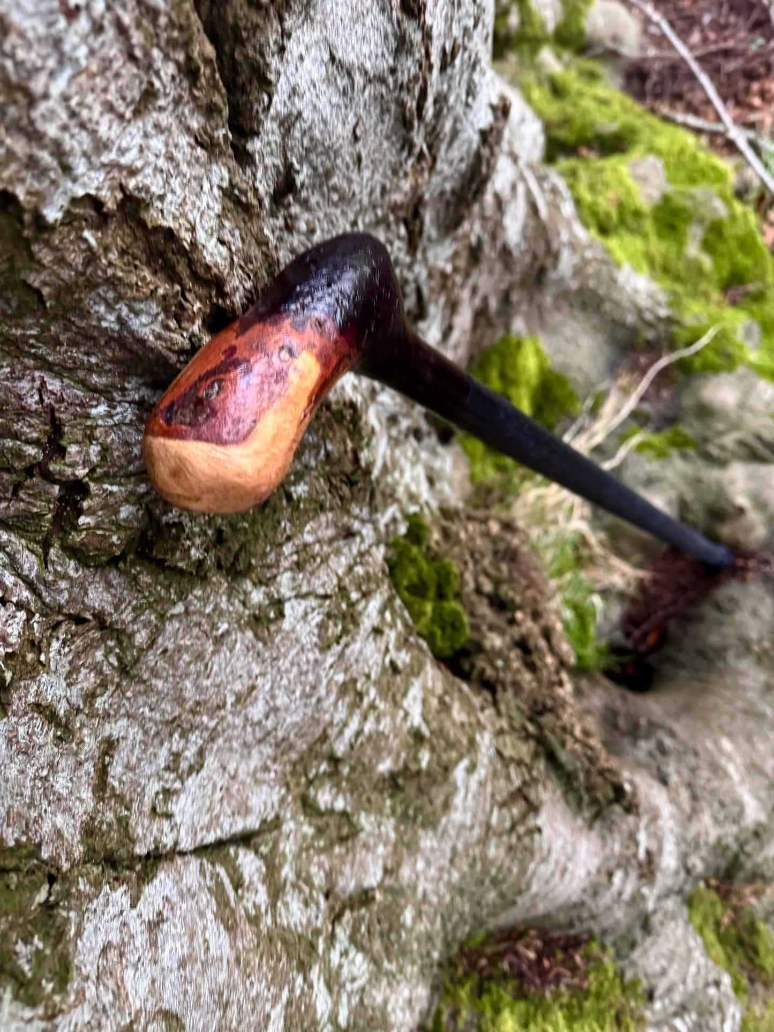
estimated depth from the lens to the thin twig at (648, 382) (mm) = 627
